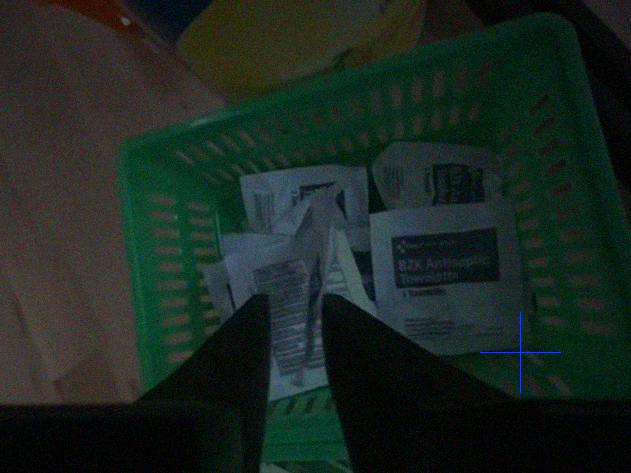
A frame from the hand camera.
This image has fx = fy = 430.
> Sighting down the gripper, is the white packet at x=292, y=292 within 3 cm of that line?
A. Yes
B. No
A.
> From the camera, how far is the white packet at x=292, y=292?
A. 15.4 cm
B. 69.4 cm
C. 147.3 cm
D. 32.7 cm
A.
